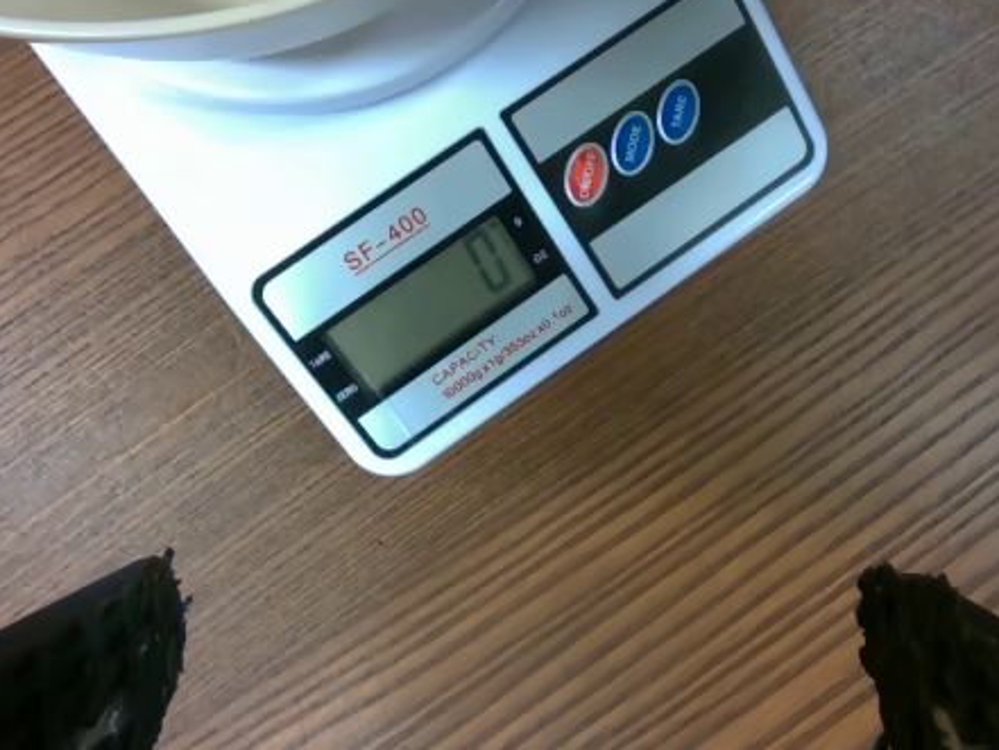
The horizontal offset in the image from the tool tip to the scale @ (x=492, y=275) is 1 centimetre left.
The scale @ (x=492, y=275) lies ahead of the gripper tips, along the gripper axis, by 10 centimetres.
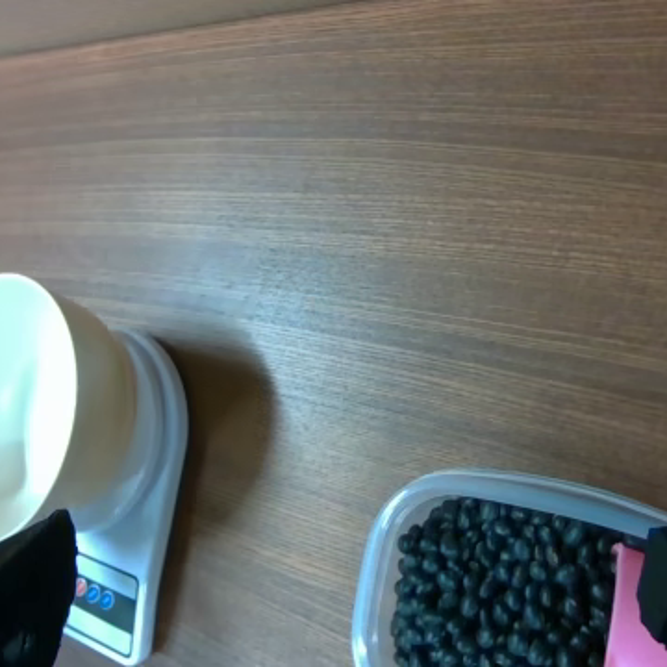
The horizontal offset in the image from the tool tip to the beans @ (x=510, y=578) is 6 centimetres right.
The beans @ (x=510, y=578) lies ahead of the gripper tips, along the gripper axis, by 12 centimetres.
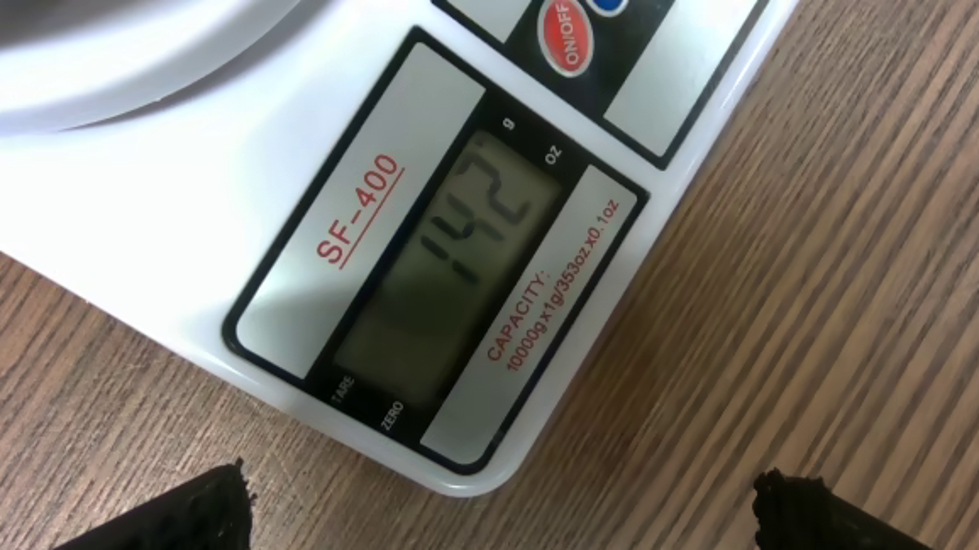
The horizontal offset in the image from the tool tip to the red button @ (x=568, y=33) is 1 centimetre right.
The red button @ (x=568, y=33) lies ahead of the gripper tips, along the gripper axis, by 5 centimetres.
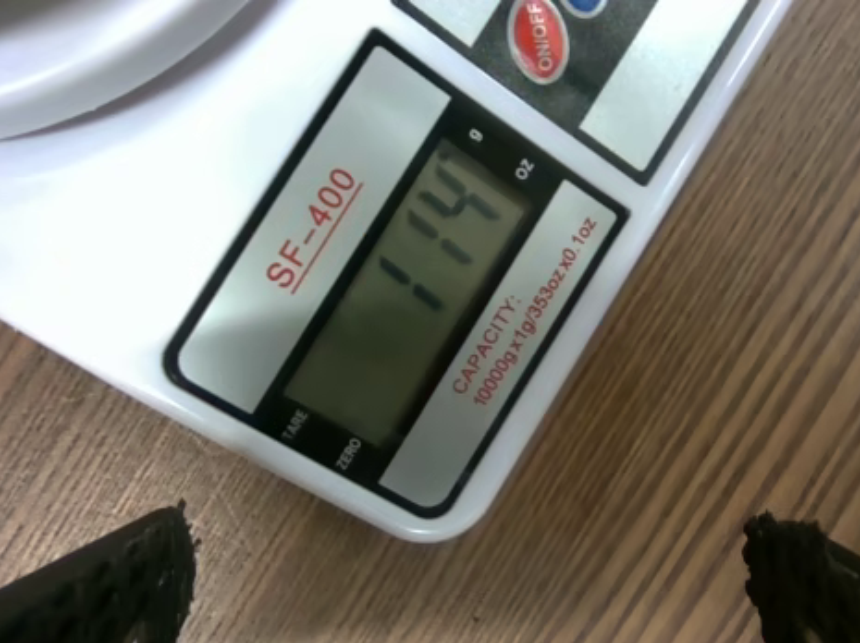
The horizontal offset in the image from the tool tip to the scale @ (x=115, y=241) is 6 centimetres left.
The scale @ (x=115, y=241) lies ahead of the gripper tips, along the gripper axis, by 2 centimetres.
